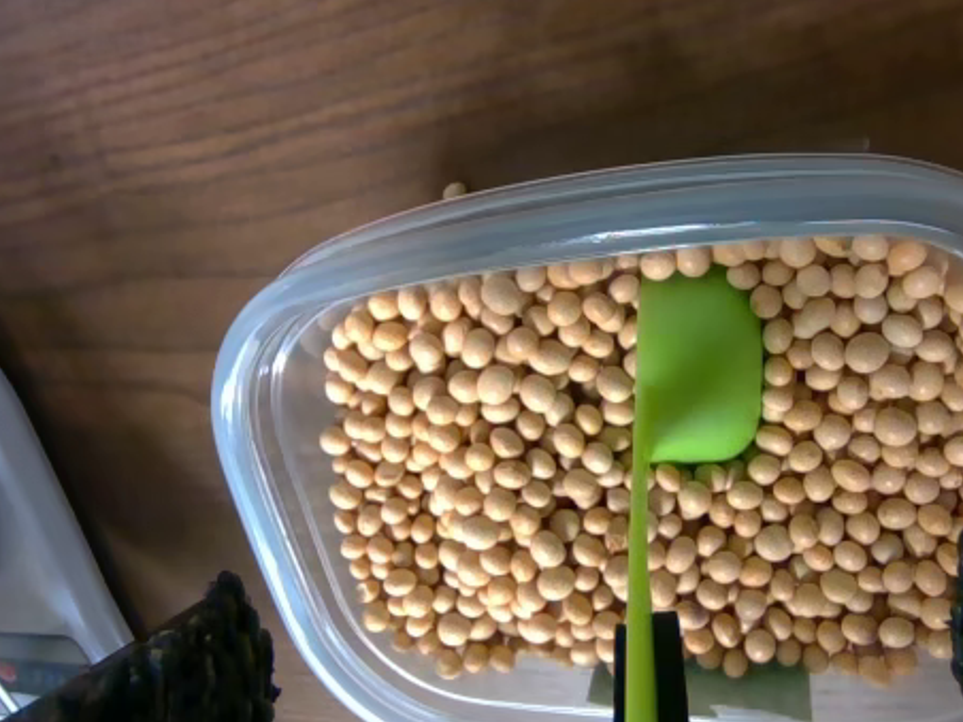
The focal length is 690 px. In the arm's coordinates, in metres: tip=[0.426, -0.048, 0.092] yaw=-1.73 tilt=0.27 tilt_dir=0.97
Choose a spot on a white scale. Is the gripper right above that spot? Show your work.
White scale: at (15, 618)
Spot straight below the gripper: (645, 470)
Gap right in the picture ≈ -0.252 m
Gap up in the picture ≈ -0.114 m
Picture right, in the arm's axes = (cos(yaw), sin(yaw)) = (cos(-1.73), sin(-1.73)) = (-0.159, -0.987)
Picture up, in the arm's axes = (-sin(yaw), cos(yaw)) = (0.987, -0.159)
Move = gap right · picture right + gap up · picture up = -0.252 · (-0.159, -0.987) + (-0.114) · (0.987, -0.159) = (-0.072, 0.267) m
Target = tip + move = (0.426, -0.048) + (-0.072, 0.267) = (0.354, 0.219) m
Length of the move = √((-0.072)² + 0.267²) = 0.277 m
Lined up (within 0.02 m)? 0.277 ≥ 0.02, so no
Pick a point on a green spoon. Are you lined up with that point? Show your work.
Green spoon: at (702, 352)
Spot straight below the gripper: (645, 470)
Gap right in the picture ≈ 0.011 m
Gap up in the picture ≈ 0.026 m
Picture right, in the arm's axes = (cos(yaw), sin(yaw)) = (cos(-1.73), sin(-1.73)) = (-0.159, -0.987)
Picture up, in the arm's axes = (-sin(yaw), cos(yaw)) = (0.987, -0.159)
Move = gap right · picture right + gap up · picture up = 0.011 · (-0.159, -0.987) + 0.026 · (0.987, -0.159) = (0.024, -0.015) m
Target = tip + move = (0.426, -0.048) + (0.024, -0.015) = (0.450, -0.063) m
Length of the move = √(0.024² + (-0.015)²) = 0.028 m
Lined up (within 0.02 m)? 0.028 ≥ 0.02, so no
